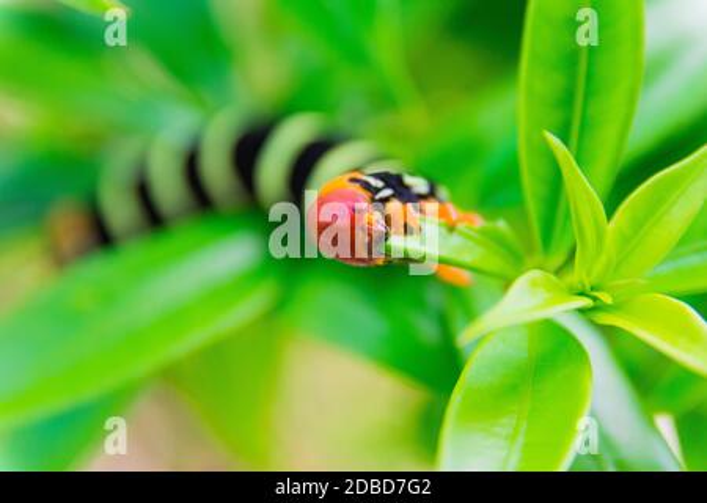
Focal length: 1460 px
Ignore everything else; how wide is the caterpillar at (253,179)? 0.013 m
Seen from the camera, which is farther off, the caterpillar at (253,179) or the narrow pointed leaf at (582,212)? the caterpillar
